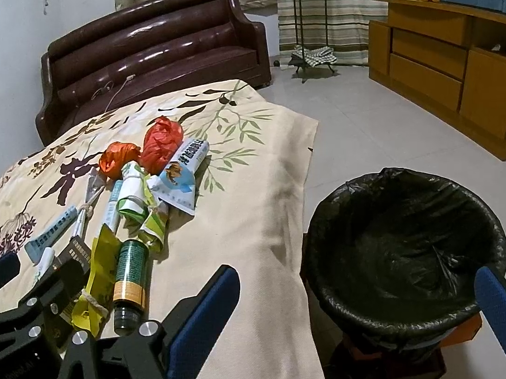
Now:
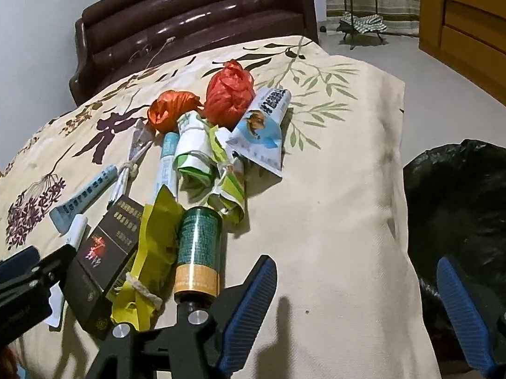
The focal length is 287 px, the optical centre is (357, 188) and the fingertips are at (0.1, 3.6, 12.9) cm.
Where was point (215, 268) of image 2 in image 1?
[141, 284]
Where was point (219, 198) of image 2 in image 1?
[144, 233]
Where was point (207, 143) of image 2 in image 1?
[141, 189]
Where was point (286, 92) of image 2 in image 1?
[204, 142]
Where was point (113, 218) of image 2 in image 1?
[74, 250]
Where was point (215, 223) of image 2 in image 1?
[142, 252]
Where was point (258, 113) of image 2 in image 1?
[176, 164]
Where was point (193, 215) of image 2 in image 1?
[126, 246]
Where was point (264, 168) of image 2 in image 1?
[180, 209]
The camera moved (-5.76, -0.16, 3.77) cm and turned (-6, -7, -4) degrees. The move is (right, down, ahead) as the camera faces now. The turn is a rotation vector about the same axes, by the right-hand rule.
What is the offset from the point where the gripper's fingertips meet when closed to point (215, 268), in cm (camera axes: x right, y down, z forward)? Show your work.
Same point in image 1: (141, 284)
Lens distortion: too large to triangulate
Depth ~ 12.6 cm
Right of the camera ~ -7.1 cm
Down from the camera ~ 4.0 cm
Offset = (right, down, depth) - fingertips = (-7.1, 4.0, 12.6) - (0.1, 3.6, 12.9) = (-7.2, 0.4, -0.3) cm
Between the fingers? no
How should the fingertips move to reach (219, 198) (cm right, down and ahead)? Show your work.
Same point in image 1: (144, 233)
Lens distortion: too large to triangulate
Depth ~ 14.6 cm
Right of the camera ~ -7.7 cm
Down from the camera ~ 0.5 cm
Offset = (right, down, depth) - fingertips = (-7.7, 0.5, 14.6) - (0.1, 3.6, 12.9) = (-7.8, -3.1, 1.7) cm
Between the fingers? no
